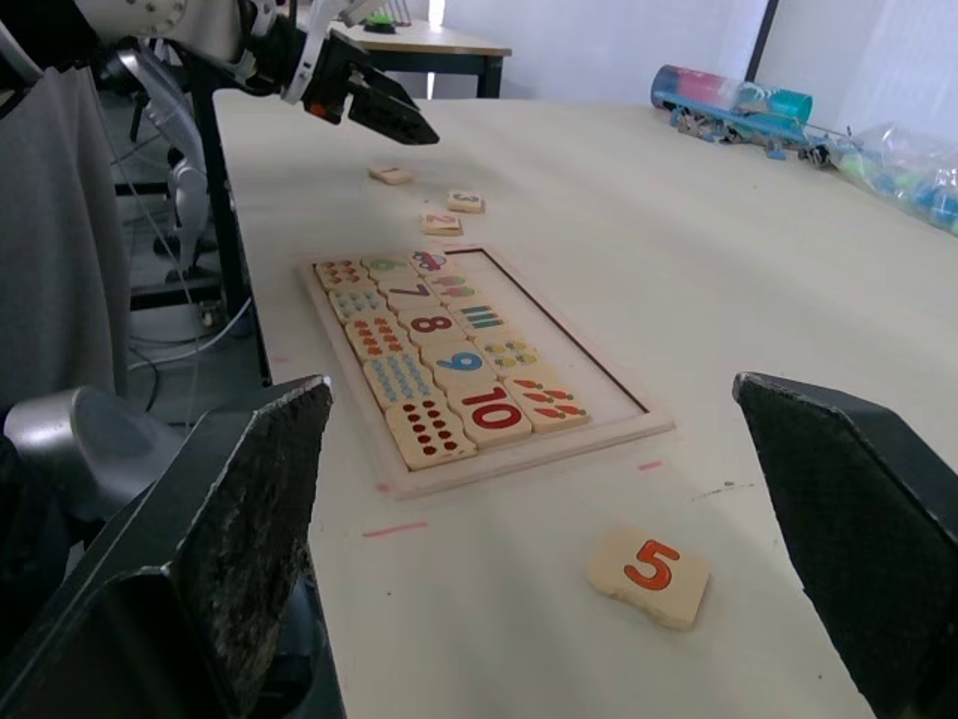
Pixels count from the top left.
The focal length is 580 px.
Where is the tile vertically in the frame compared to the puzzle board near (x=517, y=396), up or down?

Down.

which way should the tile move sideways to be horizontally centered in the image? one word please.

Left.

